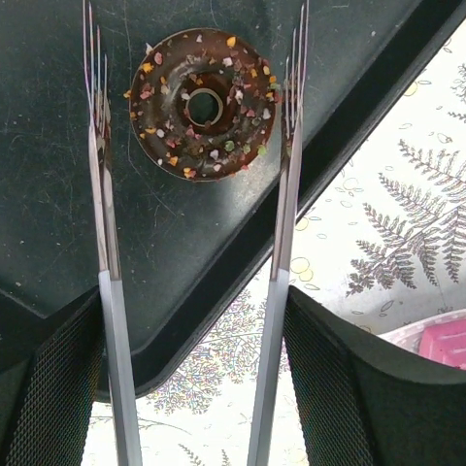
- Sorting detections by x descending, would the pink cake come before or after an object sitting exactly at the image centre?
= before
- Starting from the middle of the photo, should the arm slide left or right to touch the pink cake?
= right
